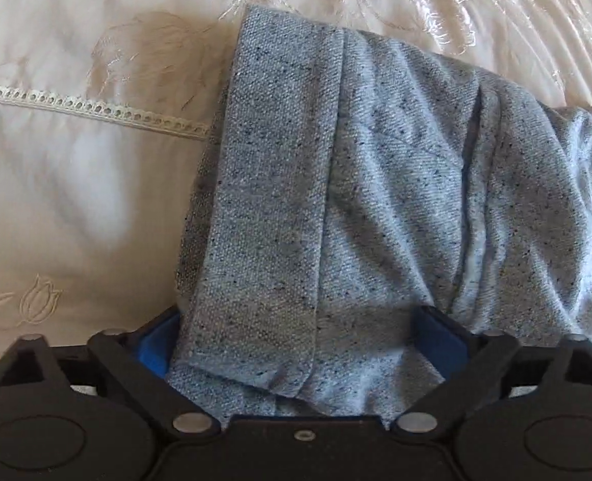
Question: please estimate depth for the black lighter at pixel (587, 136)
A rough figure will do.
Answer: I can't see the black lighter here.

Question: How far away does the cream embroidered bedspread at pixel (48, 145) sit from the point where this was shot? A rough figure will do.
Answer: 12 cm

